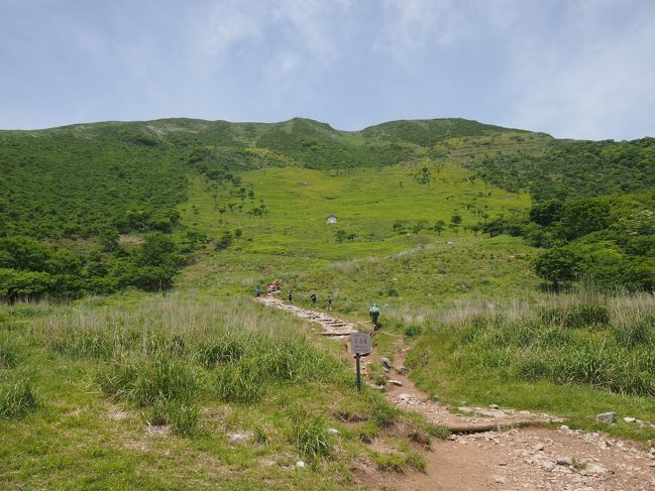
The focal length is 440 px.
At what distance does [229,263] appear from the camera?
169 ft

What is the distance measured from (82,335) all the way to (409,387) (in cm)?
936

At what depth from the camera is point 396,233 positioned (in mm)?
65302

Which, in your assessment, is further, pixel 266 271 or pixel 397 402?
pixel 266 271

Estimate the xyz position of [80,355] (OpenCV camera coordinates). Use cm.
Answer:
(-645, 287, 1140)

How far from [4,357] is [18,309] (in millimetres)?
13713

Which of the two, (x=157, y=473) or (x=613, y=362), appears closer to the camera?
(x=157, y=473)

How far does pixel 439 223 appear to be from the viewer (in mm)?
66045

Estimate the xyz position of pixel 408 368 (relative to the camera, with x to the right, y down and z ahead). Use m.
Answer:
(2.61, 3.99, 14.15)

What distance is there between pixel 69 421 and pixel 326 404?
470 cm

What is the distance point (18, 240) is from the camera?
41.4m

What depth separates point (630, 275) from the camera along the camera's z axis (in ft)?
84.7

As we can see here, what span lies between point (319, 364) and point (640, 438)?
265 inches

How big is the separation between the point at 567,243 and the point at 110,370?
132 ft

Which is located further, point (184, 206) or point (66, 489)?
point (184, 206)

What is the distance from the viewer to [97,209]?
68.2m

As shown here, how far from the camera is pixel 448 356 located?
521 inches

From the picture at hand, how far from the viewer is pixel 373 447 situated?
781 centimetres

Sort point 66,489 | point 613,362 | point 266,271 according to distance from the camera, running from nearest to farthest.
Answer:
point 66,489 < point 613,362 < point 266,271

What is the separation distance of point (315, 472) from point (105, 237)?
181ft

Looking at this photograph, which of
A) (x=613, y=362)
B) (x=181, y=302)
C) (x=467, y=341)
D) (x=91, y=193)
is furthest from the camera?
(x=91, y=193)

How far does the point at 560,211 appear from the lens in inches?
1846

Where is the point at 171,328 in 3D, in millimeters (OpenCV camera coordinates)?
(-4510, 2388, 12598)
